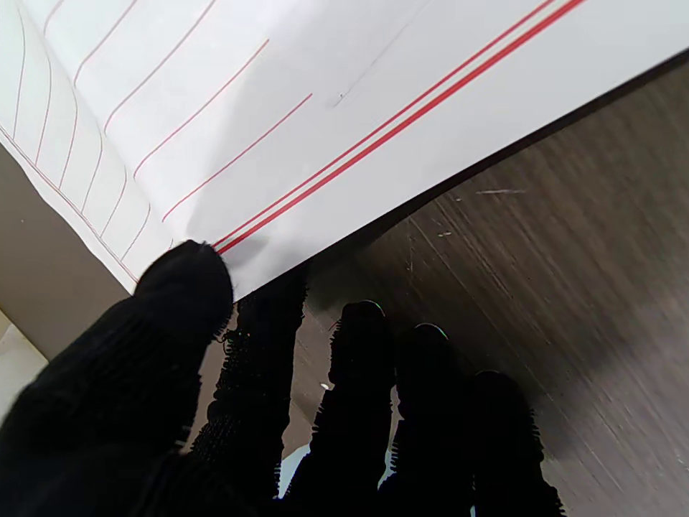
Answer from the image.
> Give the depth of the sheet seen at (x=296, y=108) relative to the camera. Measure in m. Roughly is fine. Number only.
0.10
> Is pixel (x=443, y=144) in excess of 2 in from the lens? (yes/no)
Yes
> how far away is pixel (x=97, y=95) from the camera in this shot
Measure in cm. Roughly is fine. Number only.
14
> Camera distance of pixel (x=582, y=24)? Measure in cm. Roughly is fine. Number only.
7
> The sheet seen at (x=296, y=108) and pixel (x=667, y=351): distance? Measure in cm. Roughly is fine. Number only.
11
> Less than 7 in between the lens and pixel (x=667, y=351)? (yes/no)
Yes
